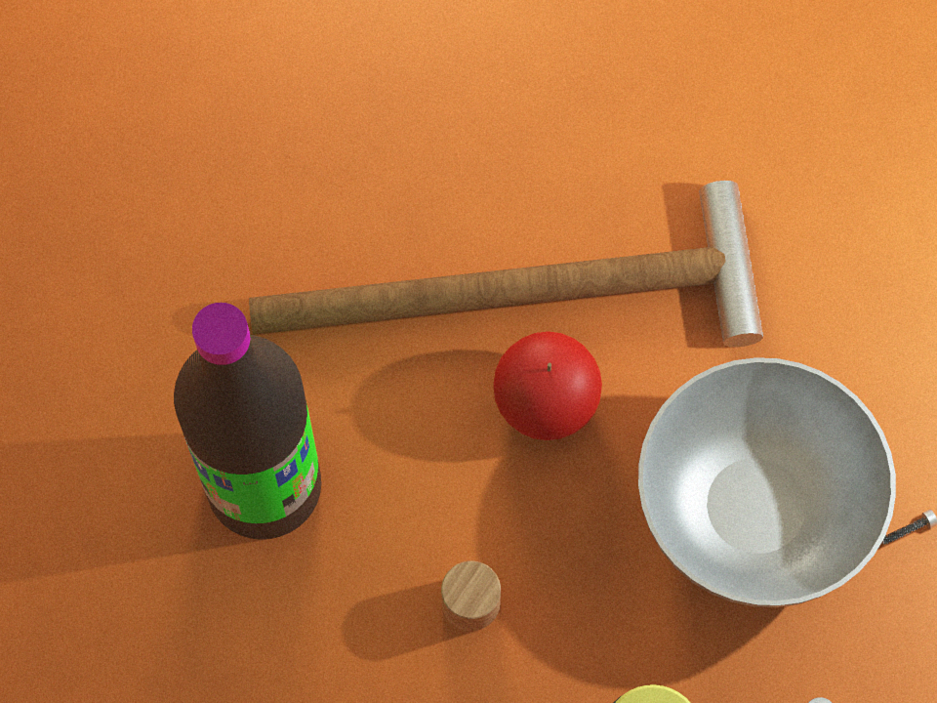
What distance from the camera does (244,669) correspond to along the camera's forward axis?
1.558 metres

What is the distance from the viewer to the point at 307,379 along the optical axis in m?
1.623

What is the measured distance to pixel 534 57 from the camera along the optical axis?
170.1 cm

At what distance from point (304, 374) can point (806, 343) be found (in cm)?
33.7

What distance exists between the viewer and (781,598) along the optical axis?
5.044ft

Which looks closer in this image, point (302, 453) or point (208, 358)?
point (208, 358)

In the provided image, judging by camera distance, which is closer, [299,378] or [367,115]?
[299,378]

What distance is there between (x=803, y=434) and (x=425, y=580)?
265mm

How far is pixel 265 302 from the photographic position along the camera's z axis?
1615 millimetres

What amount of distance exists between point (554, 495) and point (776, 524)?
0.146m

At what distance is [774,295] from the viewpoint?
5.390ft

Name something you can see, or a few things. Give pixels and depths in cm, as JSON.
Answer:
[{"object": "bowl", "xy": [766, 482], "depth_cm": 159.5}, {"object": "bolt", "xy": [913, 526], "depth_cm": 158.1}]

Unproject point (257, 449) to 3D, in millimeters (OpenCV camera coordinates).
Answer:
(-122, 57, 1409)

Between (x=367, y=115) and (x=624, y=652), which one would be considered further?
(x=367, y=115)

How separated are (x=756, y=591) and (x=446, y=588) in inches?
7.80

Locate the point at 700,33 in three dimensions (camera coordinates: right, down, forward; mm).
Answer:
(163, -223, 1707)

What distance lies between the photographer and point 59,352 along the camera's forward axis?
1.629 meters

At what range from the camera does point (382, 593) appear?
157.5cm
